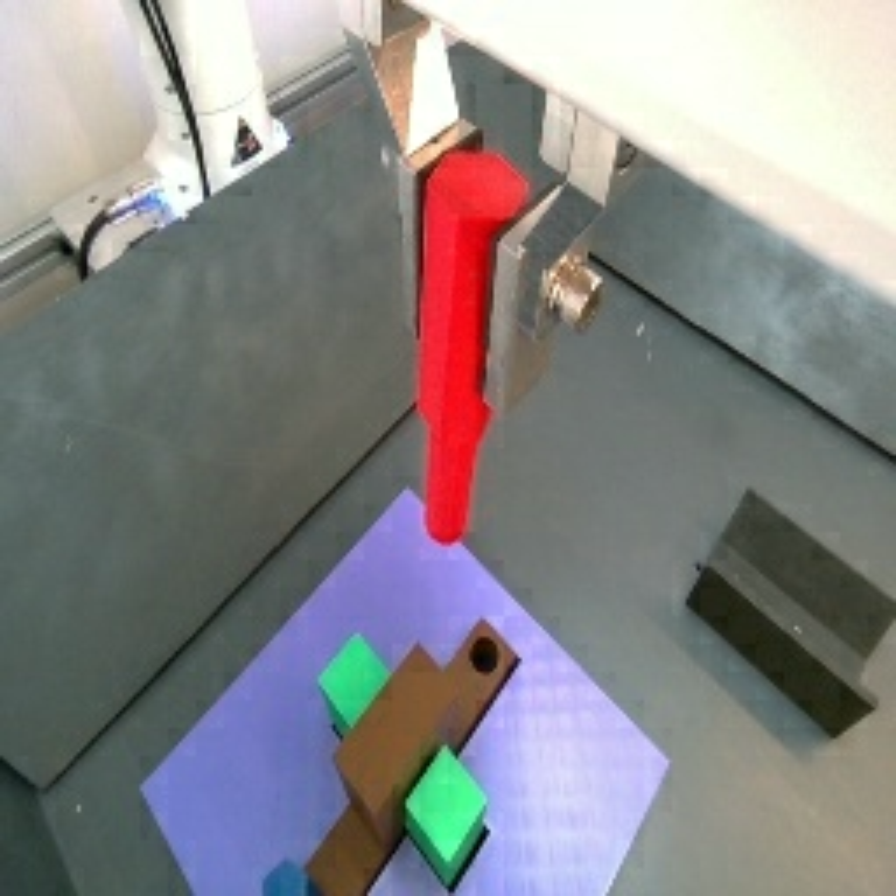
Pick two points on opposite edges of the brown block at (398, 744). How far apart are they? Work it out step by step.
Physical span: about 3.9 cm
Endpoints: (358, 721), (428, 761)
Span in the image = sqrt((428 - 358)^2 + (761 - 721)^2) = 81 px
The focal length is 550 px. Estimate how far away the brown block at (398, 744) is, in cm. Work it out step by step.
Depth = focal length * physical span / span in the image = 550 * 3.9 / 81 = 26.5 cm
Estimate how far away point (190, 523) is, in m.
0.428
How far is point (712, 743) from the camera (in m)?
0.392
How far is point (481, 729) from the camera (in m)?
0.346
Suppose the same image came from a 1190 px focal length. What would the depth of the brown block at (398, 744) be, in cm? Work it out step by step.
Depth = focal length * physical span / span in the image = 1190 * 3.9 / 81 = 57.3 cm
